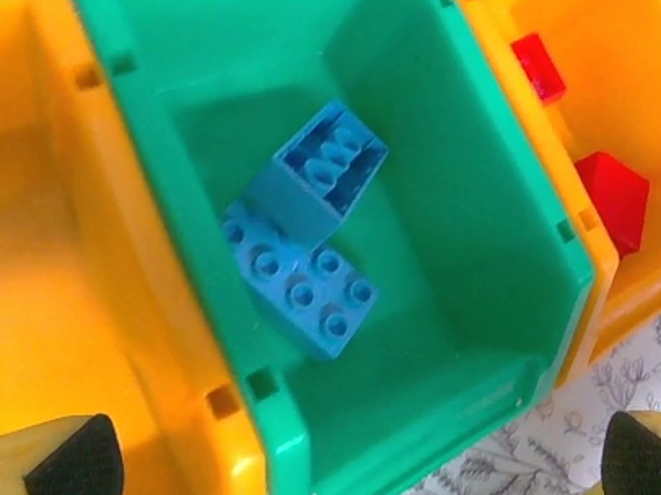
- Quick one: tapping the blue brick at x=313, y=287 to move it nearer the red lego at x=616, y=189. right or left side, as seen in the image?
- left
- If you're looking at the red lego at x=616, y=189 in the image and want to look at the blue brick at x=313, y=287 next, which way do you shift your gaze, right or left?
- left
